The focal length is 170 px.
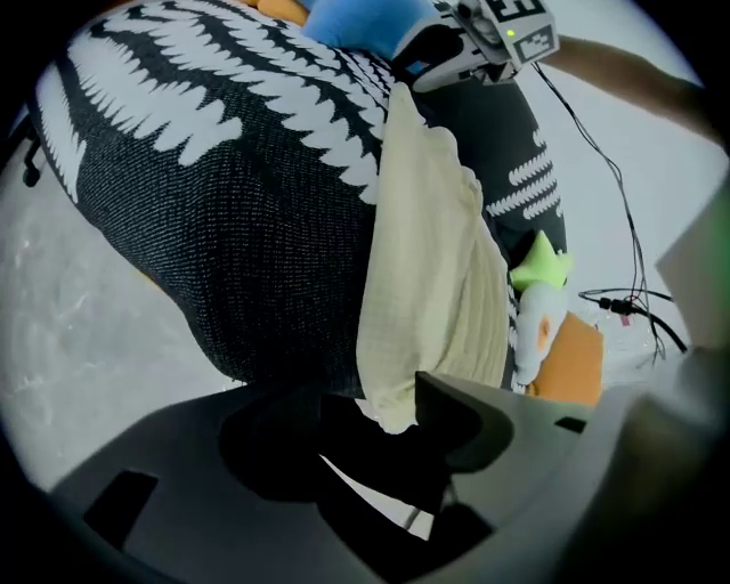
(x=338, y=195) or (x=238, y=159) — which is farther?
(x=338, y=195)

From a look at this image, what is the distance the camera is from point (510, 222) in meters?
0.448

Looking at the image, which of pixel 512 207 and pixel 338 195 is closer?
pixel 338 195

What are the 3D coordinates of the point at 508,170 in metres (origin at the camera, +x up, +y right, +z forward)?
(0.337, 0.387, 0.340)

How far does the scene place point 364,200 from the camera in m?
0.105

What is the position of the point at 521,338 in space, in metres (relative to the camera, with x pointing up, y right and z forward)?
(-0.124, 0.408, 0.362)

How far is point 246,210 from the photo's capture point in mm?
64

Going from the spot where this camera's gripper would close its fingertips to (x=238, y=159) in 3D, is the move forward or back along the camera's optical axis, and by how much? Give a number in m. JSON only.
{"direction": "back", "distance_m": 0.053}

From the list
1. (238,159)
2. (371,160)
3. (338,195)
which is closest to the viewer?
(238,159)

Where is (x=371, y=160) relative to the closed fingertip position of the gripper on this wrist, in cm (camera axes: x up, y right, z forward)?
(16.1, -0.6, 1.1)

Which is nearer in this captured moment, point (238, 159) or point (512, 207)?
point (238, 159)

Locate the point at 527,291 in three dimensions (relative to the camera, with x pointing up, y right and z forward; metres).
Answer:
(0.000, 0.477, 0.410)

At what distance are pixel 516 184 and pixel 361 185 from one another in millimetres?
555

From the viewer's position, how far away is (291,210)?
7.8 centimetres

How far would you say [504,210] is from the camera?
0.427 metres

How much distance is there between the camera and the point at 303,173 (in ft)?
0.262

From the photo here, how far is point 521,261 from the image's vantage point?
0.481 m

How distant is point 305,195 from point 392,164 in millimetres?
81

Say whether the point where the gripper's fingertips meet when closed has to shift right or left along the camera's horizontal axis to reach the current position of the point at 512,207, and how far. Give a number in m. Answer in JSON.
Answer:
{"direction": "right", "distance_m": 0.437}

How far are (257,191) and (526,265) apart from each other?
69.5cm

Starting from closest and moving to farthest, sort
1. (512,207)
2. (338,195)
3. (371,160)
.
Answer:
1. (338,195)
2. (371,160)
3. (512,207)

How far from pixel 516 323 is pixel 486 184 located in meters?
0.399

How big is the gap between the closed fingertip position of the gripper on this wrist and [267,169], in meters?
0.134

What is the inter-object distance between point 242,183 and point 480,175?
559mm

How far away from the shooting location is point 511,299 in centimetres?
37.9

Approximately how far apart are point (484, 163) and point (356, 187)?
493mm

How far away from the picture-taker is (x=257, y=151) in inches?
2.43
